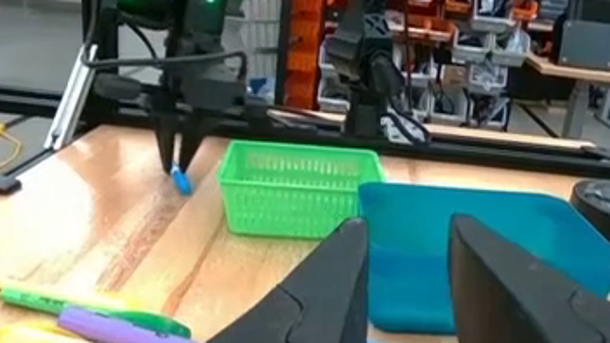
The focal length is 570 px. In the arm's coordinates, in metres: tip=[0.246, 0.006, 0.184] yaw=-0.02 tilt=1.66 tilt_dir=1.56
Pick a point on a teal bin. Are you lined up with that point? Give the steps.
Teal bin: pixel (405, 209)
Going straight down, the gripper lands: below the image
Error right in the image ~ 0.054 m
Error up in the image ~ 0.361 m
Image right, in the arm's axes = (cos(yaw), sin(yaw)) = (cos(-0.02), sin(-0.02)) = (1.000, -0.020)
Image up, in the arm's axes = (-sin(yaw), cos(yaw)) = (0.020, 1.000)
Move = error right * image right + error up * image up = 0.054 * (1.000, -0.020) + 0.361 * (0.020, 1.000) = (0.061, 0.360) m
New position = tip + move = (0.246, 0.006) + (0.061, 0.360) = (0.307, 0.366) m
Length of the move = sqrt(0.061**2 + 0.360**2) = 0.365 m
Lined up (within 0.02 m)? 0.365 >= 0.02, so no
